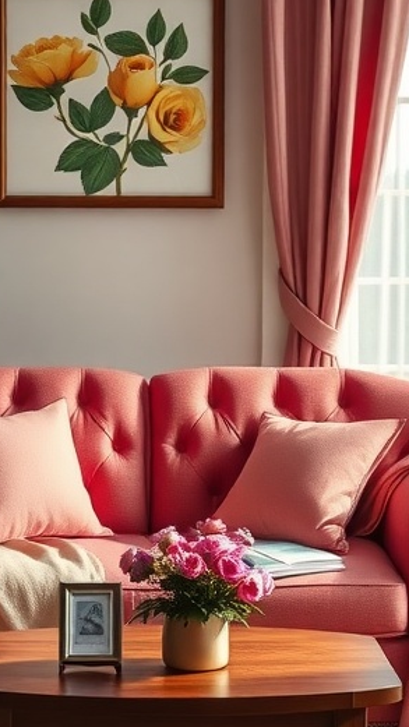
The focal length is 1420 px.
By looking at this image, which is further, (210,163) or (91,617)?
(210,163)

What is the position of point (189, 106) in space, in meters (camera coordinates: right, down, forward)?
(-0.05, -0.89, 4.88)

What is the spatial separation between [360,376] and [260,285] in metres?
0.72

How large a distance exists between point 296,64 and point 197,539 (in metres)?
2.36

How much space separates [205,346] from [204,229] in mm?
409

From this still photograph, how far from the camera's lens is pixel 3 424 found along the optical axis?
401cm

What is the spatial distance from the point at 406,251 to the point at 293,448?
1202mm

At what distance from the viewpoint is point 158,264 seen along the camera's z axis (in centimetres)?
494

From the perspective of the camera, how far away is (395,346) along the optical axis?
195 inches

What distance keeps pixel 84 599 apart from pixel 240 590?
1.04 feet

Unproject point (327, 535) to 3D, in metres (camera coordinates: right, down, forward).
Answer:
(0.33, 0.46, 3.85)

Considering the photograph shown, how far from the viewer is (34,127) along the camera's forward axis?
4.87m

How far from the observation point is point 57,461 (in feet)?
13.1

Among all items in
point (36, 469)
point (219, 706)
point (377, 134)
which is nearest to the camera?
point (219, 706)

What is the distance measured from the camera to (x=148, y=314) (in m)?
4.94

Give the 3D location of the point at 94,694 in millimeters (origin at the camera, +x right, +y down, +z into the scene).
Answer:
(-209, 626, 2678)

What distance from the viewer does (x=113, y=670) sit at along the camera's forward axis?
2.86 m

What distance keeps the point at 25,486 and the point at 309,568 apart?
0.81m

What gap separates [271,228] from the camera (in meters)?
4.89

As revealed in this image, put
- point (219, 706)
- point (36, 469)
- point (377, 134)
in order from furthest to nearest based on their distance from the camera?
point (377, 134) > point (36, 469) > point (219, 706)

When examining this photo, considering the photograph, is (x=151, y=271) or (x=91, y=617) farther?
(x=151, y=271)

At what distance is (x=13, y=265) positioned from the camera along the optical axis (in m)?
4.93

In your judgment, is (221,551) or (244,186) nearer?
(221,551)
